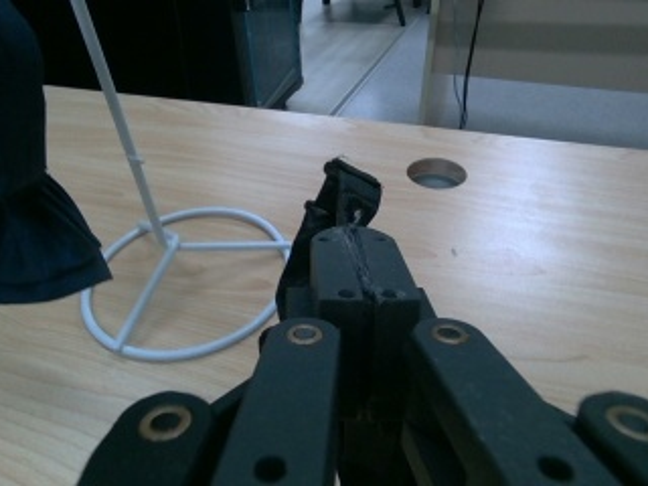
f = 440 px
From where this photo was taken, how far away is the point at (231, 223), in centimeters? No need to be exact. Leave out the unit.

33

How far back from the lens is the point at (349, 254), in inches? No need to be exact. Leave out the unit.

4

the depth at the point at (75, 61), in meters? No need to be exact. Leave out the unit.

1.23

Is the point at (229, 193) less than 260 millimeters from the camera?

No

